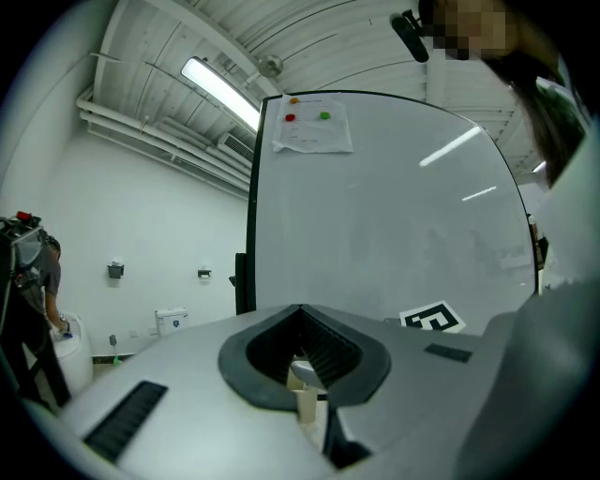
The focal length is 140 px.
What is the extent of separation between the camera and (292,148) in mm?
318

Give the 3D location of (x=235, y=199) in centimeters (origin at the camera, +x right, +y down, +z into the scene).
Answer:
(-120.6, -74.0, 247.2)

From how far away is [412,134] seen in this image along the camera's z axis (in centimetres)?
29.4

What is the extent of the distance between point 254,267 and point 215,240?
216.6cm

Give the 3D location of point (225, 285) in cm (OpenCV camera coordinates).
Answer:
(-122.0, 76.9, 209.8)

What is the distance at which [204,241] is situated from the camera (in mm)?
1886

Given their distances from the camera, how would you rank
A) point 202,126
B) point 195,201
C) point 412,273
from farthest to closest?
point 195,201 → point 202,126 → point 412,273

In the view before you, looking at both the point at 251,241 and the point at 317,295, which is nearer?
the point at 317,295

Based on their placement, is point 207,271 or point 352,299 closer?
point 352,299

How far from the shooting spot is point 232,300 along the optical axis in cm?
217.4

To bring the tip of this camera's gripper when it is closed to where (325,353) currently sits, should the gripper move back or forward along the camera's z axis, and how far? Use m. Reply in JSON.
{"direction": "back", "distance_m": 0.036}

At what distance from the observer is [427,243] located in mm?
241

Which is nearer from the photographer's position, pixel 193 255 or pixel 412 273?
pixel 412 273

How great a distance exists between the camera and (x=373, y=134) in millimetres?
308

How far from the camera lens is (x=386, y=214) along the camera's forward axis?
26.4cm

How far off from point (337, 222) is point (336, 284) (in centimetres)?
12.0

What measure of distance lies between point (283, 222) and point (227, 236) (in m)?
2.299

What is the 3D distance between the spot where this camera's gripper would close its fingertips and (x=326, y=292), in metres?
0.154

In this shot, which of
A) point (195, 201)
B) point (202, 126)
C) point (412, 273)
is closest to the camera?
point (412, 273)

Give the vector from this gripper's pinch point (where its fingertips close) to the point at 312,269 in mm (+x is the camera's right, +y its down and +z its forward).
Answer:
(16, 5, 152)

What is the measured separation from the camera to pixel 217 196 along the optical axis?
212.6 centimetres

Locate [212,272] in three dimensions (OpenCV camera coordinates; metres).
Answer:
(-1.342, 0.518, 1.934)

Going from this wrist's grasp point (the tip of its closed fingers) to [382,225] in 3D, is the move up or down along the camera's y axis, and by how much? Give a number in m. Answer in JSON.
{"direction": "up", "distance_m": 0.080}

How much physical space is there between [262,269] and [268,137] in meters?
0.353

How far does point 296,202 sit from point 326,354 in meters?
0.265

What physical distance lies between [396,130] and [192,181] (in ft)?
8.007

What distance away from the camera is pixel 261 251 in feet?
0.914
